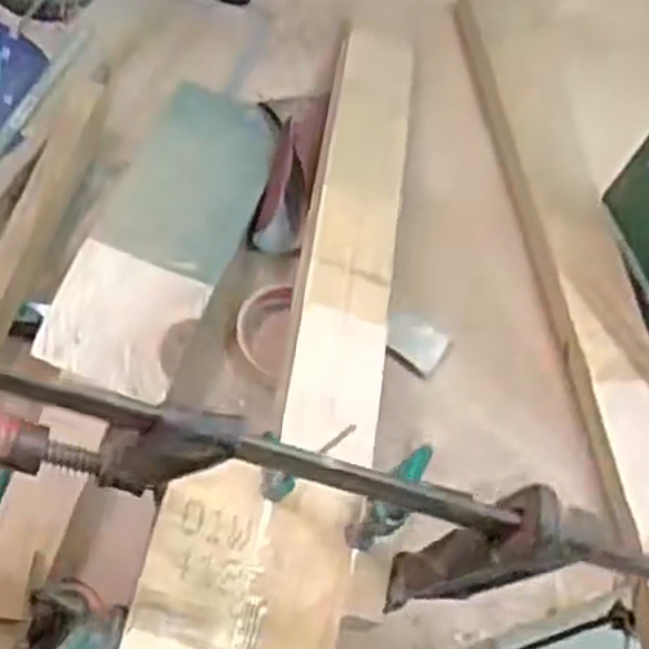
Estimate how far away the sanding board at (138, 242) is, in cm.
75.5
